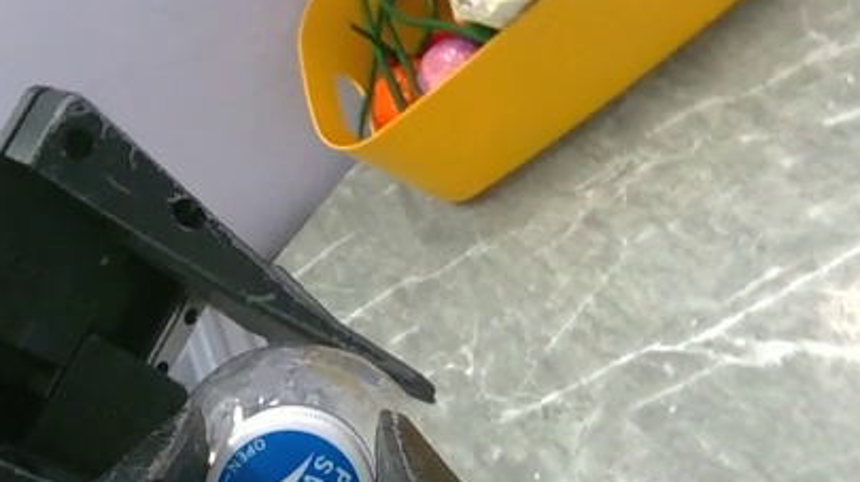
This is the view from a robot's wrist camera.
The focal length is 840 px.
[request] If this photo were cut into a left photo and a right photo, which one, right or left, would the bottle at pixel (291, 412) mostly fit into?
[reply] left
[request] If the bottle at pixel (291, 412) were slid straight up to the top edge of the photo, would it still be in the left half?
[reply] yes
